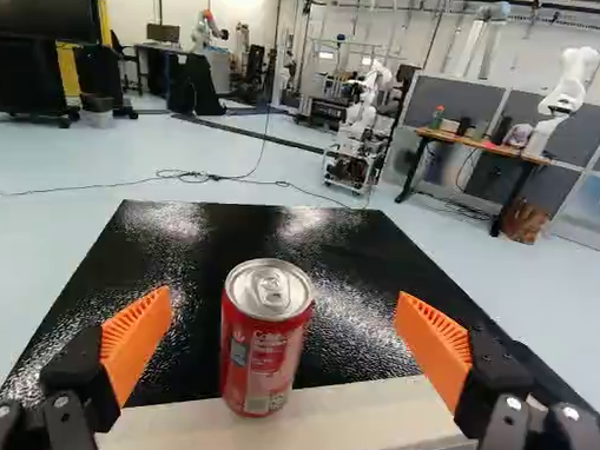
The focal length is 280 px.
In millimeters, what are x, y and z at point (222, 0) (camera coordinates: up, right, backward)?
(5158, -1792, -6529)

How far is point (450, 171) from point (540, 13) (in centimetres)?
570.4

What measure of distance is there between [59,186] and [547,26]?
28.977 ft

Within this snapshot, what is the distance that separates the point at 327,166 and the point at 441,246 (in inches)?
55.64

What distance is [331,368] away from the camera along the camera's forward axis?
0.256m

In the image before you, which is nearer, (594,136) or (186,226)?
(186,226)

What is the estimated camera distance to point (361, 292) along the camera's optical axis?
34.9 cm

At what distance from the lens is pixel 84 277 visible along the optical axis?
0.976ft

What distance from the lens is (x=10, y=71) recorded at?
2.910m

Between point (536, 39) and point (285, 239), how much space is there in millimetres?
8500

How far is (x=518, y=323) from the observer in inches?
64.11

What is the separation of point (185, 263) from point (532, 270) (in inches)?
106.20

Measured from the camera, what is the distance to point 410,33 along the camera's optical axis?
6.744 meters

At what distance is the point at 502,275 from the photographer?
208.4 centimetres

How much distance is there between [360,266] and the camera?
397 millimetres

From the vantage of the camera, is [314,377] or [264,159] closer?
[314,377]

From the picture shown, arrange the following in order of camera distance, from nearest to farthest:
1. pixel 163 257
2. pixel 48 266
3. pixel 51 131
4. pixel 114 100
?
1. pixel 163 257
2. pixel 48 266
3. pixel 51 131
4. pixel 114 100

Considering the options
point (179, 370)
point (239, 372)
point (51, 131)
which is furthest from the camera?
point (51, 131)

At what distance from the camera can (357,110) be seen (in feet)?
8.729

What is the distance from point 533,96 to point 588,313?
76.06 inches

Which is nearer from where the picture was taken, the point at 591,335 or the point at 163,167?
the point at 591,335

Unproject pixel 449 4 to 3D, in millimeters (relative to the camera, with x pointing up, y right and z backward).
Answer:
(4900, 3315, -6475)

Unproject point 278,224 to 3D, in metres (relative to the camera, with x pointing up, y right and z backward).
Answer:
(0.000, -0.035, -0.463)
